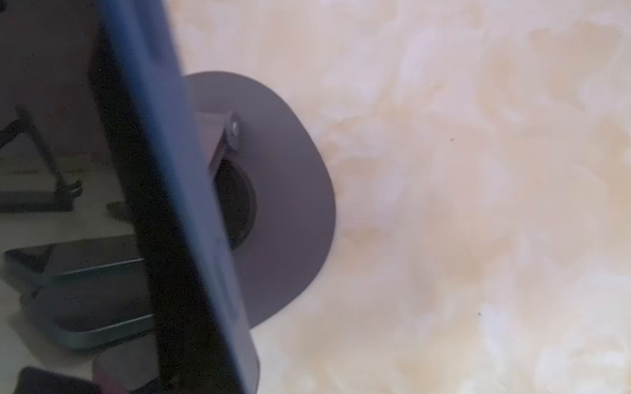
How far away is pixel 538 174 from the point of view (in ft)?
0.445

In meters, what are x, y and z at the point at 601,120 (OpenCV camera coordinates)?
(0.104, -0.026, 0.135)

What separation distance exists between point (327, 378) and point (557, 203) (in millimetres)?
100

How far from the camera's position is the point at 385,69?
14.2 centimetres

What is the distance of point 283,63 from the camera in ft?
0.473

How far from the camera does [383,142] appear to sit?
14.0cm

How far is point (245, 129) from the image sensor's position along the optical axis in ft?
0.464

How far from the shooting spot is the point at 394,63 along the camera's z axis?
142mm

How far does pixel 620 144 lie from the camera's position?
134 mm

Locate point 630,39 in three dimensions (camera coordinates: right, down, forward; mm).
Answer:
(115, -54, 137)

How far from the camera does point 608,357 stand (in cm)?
13.0

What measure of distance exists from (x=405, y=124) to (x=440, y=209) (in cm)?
3.1

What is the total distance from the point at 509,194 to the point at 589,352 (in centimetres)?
6.0

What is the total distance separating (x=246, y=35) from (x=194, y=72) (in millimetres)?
22

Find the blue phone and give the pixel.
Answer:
(183, 227)
